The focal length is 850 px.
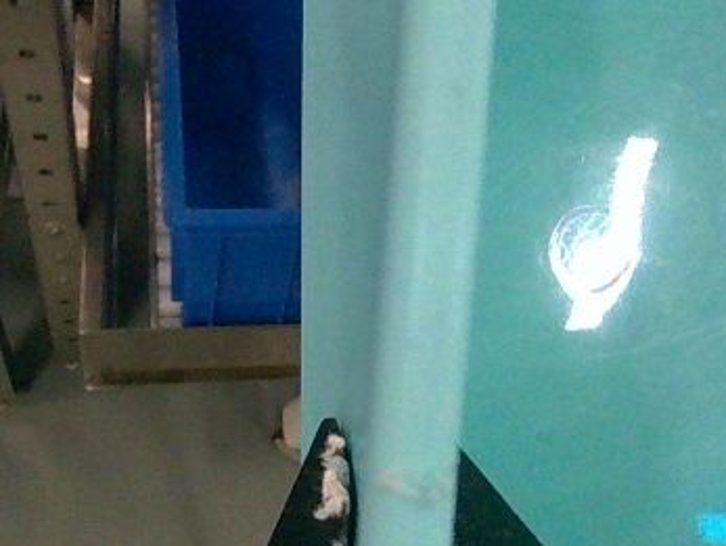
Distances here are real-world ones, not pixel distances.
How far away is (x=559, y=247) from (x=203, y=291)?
55.7cm

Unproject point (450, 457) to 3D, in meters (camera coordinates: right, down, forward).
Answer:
(0.007, 0.015, 0.071)

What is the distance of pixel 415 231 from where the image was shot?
0.223ft

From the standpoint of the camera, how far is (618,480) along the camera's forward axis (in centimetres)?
15.7

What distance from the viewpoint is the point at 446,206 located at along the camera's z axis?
0.220 feet

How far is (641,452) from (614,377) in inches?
0.61

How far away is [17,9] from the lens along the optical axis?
0.521 meters

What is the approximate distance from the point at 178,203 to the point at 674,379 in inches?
20.49

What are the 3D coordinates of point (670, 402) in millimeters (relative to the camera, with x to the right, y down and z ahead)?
(57, 24, 160)

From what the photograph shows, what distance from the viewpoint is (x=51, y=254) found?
685 millimetres

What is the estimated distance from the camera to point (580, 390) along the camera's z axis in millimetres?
154

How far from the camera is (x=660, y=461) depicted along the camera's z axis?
16.0 centimetres

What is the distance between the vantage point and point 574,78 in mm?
153

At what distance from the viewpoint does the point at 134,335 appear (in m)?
0.760

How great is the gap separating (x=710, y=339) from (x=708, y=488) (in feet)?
0.092

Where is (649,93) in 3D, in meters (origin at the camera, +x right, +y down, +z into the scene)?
(0.052, -0.033, 0.157)

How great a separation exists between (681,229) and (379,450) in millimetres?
106
